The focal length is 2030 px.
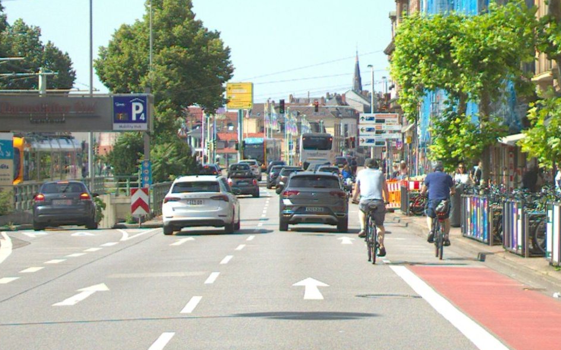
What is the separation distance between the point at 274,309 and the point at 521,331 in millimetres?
3775

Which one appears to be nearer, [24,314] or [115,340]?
[115,340]

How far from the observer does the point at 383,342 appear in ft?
59.6

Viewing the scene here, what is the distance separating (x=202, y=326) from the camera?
2025 cm

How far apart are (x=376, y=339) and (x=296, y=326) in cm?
172

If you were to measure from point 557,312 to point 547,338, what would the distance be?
365cm

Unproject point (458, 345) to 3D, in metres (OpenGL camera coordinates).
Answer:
(1.59, -1.51, -18.07)

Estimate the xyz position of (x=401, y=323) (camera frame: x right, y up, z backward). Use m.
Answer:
(1.24, -1.51, -20.77)

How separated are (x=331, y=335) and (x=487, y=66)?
1476 inches

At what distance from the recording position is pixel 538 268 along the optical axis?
3150cm

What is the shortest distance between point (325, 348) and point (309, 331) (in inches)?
69.8

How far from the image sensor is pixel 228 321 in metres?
20.6

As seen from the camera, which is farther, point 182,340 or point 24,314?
point 24,314

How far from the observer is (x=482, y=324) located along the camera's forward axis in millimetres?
20751

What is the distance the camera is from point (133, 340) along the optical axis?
1878 cm

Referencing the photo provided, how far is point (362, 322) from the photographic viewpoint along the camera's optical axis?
68.1 feet

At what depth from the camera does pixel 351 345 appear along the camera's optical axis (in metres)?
17.9

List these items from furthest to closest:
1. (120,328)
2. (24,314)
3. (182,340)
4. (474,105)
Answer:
(474,105)
(24,314)
(120,328)
(182,340)

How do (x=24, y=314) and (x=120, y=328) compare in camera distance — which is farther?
(x=24, y=314)

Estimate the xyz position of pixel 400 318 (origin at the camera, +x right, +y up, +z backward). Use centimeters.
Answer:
(126, -150, -2131)

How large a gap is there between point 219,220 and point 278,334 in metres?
30.6

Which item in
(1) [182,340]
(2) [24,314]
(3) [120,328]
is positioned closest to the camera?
(1) [182,340]

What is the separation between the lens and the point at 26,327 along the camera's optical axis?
68.3ft
